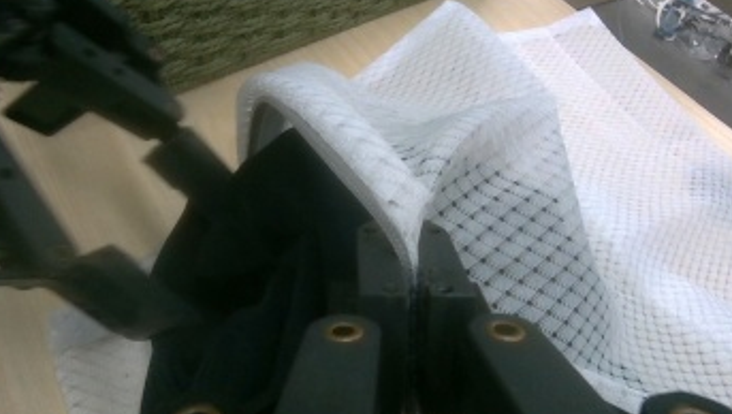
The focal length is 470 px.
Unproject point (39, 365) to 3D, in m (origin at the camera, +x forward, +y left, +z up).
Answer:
(0.179, 0.130, -0.063)

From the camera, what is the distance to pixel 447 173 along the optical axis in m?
0.162

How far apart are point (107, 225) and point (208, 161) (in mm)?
74

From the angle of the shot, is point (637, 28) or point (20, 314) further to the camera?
point (637, 28)

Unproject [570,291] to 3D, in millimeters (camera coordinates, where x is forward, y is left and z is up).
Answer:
(180, -79, -33)

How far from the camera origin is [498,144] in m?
0.178

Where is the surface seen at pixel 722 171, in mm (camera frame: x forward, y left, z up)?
(333, -252, 25)

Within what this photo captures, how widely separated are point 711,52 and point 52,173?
205.0 centimetres

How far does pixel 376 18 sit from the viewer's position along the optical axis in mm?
350

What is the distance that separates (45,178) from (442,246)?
223 millimetres

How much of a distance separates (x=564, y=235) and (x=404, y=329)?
0.404 feet

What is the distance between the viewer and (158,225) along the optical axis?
22.3 centimetres

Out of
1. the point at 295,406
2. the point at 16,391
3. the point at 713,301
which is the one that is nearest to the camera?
the point at 295,406

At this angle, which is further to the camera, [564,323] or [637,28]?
[637,28]

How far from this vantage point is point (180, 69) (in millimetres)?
264

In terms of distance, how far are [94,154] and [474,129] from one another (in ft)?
0.644

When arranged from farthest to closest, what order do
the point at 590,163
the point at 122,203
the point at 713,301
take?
the point at 590,163, the point at 713,301, the point at 122,203

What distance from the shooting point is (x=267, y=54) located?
0.977 feet

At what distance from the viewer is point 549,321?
17.5cm

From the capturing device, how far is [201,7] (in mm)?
242

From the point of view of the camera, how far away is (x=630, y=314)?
0.814 feet

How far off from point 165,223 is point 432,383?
183 millimetres

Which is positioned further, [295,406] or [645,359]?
[645,359]
